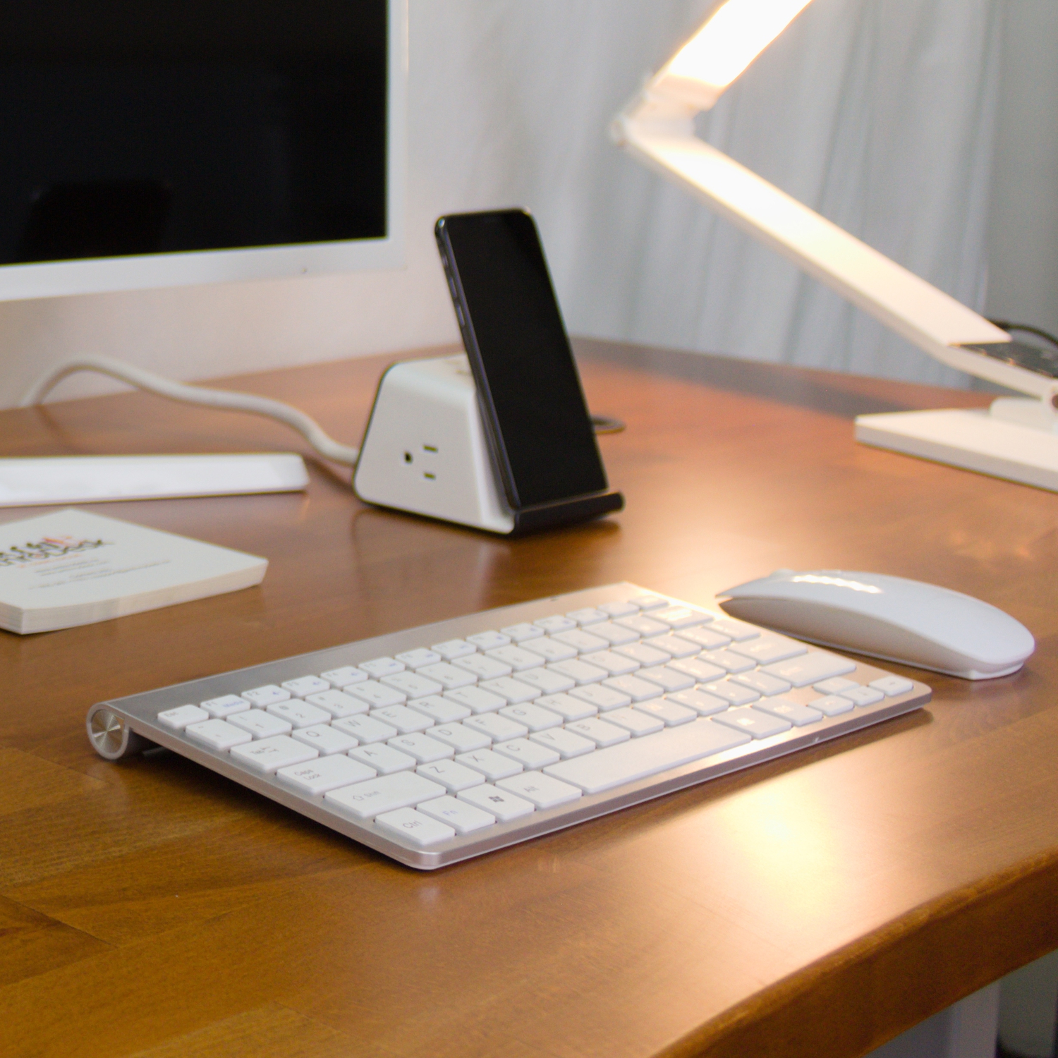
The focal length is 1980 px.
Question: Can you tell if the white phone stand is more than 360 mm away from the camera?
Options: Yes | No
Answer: Yes

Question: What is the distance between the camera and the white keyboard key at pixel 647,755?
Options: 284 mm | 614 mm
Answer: 614 mm

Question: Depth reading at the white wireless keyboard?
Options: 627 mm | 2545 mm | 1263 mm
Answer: 627 mm

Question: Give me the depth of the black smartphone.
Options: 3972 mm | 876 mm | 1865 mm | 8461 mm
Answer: 876 mm

